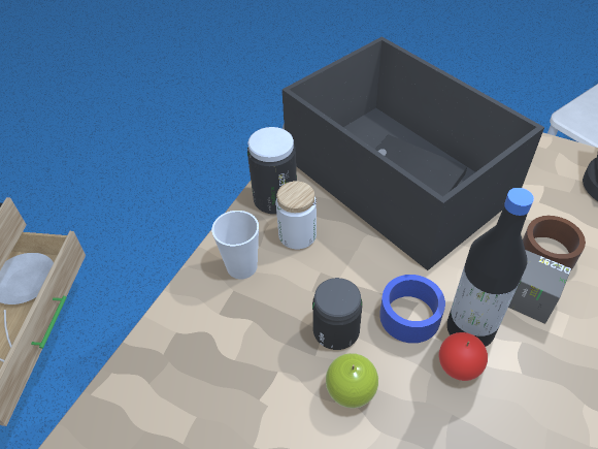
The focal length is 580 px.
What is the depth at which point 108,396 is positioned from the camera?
853 millimetres

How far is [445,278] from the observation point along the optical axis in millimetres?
972

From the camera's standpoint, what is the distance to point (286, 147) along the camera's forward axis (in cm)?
98.0

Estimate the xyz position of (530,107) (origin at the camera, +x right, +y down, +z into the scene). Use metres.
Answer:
(1.069, -0.537, 2.636)

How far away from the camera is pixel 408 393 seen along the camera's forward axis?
0.840 m

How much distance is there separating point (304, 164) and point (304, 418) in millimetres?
500

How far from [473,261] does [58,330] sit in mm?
1598

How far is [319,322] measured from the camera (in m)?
0.847

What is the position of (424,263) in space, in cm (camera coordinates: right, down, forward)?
(21.5, 6.7, 98.0)

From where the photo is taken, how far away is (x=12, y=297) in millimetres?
1701

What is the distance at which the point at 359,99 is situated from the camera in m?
1.213

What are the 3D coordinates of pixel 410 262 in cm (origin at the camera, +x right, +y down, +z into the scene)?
(19.5, 6.6, 99.6)

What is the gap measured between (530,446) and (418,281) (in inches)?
11.07

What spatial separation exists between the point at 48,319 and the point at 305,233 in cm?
97.9

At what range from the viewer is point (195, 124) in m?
2.624

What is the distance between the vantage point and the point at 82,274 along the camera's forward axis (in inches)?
82.30
